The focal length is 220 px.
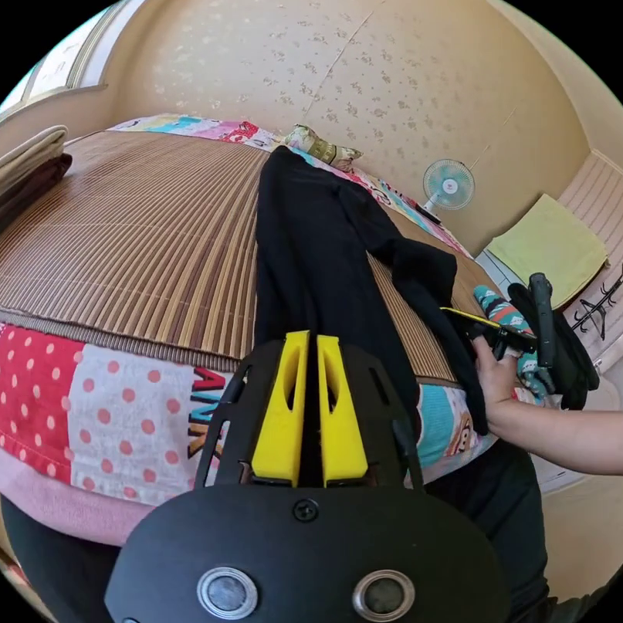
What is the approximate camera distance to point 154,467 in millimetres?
100

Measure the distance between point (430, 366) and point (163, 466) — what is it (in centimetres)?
31.2

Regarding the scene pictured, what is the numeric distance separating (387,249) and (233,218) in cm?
27.8

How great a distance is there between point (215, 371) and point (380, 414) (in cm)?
12.8

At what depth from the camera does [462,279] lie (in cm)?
74.3

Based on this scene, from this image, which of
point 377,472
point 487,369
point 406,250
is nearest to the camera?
point 377,472

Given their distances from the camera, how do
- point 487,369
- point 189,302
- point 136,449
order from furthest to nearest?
point 487,369, point 189,302, point 136,449

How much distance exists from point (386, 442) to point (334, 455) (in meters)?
0.019

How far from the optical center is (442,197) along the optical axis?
4.525 feet

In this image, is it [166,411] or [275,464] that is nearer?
[275,464]

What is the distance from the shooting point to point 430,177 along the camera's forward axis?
4.422 ft

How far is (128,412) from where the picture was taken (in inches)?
4.17

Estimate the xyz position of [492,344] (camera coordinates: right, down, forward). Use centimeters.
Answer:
(29.9, 4.4, 28.2)

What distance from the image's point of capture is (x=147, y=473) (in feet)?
0.317

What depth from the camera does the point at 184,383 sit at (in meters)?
0.137

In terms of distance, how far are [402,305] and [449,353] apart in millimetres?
109

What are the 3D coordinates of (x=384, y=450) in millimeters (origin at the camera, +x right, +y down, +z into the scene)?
(25, 46, 61)

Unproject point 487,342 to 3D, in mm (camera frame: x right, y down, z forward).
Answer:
(285, 41, 282)

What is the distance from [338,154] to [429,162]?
2.810ft

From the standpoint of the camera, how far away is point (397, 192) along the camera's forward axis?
1538mm

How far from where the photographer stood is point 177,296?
180 mm

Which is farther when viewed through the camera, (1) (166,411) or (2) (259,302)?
(2) (259,302)

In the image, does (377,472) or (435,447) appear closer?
(377,472)
